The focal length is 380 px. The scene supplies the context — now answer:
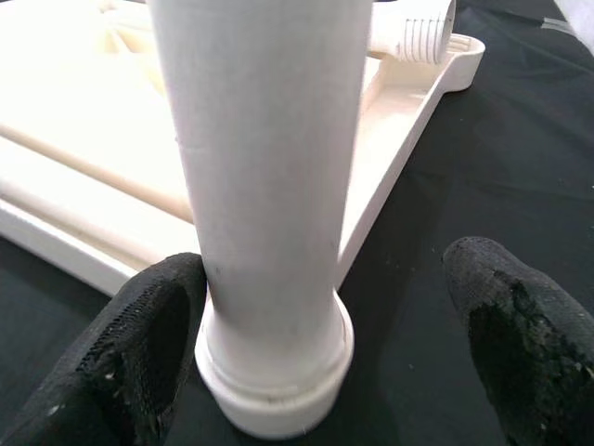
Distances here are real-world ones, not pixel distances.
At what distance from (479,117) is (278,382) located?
275 mm

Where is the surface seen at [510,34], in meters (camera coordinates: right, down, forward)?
(0.249, -0.219, 0.446)

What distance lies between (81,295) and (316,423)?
0.110 metres

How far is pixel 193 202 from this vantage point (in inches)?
3.02

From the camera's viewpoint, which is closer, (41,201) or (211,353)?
(211,353)

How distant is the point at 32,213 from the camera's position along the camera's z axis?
15.9 cm

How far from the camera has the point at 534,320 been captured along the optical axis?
65 millimetres

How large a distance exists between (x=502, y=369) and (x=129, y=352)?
0.068 meters

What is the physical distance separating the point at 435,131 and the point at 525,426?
9.60 inches

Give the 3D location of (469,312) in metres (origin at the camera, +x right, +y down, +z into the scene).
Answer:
(0.038, 0.021, 0.086)

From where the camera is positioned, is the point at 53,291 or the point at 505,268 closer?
the point at 505,268

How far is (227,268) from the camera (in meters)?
0.081

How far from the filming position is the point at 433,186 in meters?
0.235

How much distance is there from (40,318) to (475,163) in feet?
0.855

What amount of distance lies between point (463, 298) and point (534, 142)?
0.242 meters

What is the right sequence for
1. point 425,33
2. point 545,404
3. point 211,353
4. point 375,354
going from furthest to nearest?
point 425,33 → point 375,354 → point 211,353 → point 545,404

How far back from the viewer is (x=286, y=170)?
0.064 meters

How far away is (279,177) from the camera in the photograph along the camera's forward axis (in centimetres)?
6.5

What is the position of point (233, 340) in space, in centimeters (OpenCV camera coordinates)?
(-1.7, 3.1, 9.8)

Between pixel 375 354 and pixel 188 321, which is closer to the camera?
pixel 188 321

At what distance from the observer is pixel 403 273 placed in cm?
18.2

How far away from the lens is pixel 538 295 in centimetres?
6.7

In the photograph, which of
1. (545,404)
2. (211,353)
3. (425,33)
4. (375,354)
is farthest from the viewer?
(425,33)
